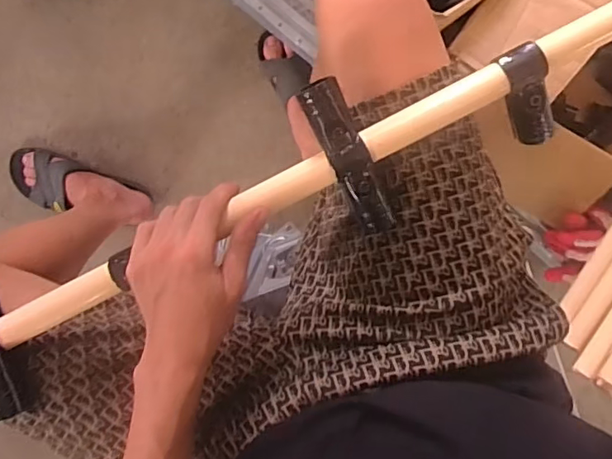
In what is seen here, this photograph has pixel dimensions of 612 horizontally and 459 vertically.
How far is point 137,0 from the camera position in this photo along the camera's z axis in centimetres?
89.6

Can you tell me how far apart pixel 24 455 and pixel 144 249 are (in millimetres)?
836

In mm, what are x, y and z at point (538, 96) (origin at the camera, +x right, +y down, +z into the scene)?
(187, -108, 422)

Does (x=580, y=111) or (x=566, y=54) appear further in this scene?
(x=580, y=111)

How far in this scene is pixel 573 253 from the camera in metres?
0.743

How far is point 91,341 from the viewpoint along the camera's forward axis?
50.1cm

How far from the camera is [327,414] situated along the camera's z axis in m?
0.435

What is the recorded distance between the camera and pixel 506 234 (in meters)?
0.483

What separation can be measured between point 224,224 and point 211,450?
0.643 feet

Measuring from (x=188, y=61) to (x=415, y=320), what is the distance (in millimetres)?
655

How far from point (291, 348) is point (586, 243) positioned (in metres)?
0.478

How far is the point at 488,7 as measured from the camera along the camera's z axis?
2.193ft

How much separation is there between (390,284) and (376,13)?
23.1 cm

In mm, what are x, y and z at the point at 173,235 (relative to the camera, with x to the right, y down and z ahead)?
(-100, 4, 411)

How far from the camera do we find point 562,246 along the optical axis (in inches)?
29.65

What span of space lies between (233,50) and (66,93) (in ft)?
1.020

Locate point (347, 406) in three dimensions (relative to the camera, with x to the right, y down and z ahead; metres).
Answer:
(0.033, 0.138, 0.434)

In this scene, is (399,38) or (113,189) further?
(113,189)

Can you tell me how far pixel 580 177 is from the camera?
0.723 m

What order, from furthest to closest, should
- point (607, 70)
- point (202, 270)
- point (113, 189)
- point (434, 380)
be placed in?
point (113, 189)
point (607, 70)
point (434, 380)
point (202, 270)

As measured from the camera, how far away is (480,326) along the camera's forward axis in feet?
1.529

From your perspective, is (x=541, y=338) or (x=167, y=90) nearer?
(x=541, y=338)

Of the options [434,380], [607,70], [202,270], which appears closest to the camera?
[202,270]
